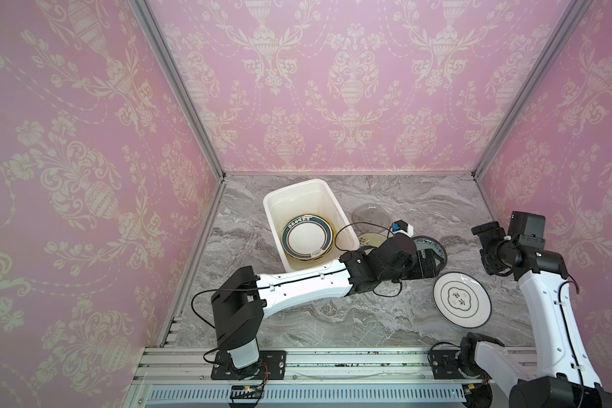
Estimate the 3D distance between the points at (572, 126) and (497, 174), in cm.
37.5
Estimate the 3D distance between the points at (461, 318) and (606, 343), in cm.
33.6
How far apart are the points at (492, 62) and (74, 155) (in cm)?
117.3
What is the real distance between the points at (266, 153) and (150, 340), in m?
0.78
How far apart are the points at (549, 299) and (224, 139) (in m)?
1.15
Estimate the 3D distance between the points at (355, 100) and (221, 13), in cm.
49.1
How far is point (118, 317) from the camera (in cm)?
69.3
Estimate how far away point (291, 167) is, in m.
1.25
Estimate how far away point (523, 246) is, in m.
0.53
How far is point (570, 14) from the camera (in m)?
0.75
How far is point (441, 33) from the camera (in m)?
0.82
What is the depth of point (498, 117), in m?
1.05
